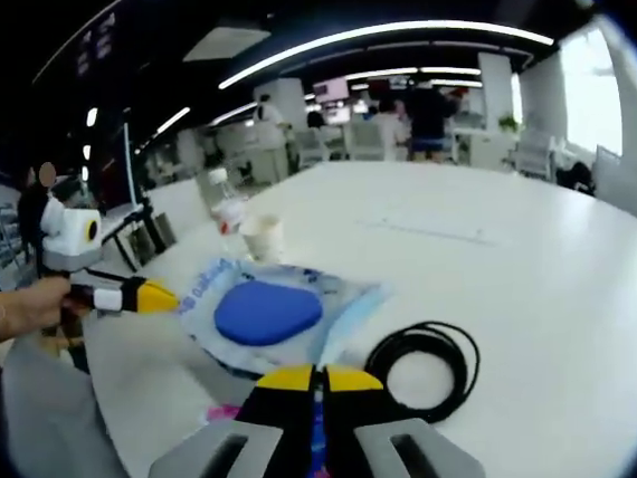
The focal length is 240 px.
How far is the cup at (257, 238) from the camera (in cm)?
36.9
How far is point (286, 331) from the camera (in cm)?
16.7
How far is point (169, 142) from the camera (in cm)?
420.0
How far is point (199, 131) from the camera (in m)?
4.44
